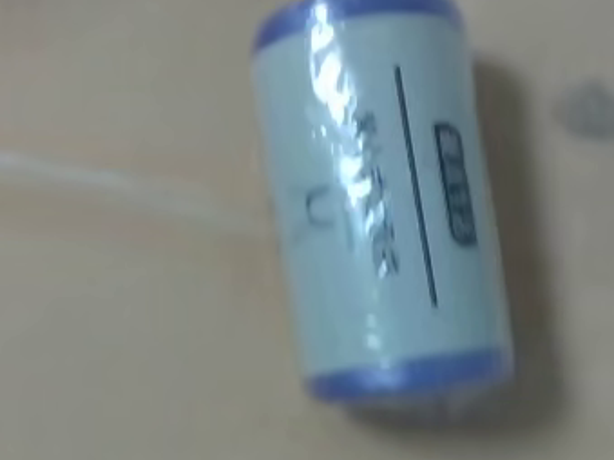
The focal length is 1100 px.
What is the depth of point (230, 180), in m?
0.380
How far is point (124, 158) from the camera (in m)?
0.382
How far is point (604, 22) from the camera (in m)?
0.374
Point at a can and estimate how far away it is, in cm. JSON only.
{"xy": [363, 76], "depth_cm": 31.2}
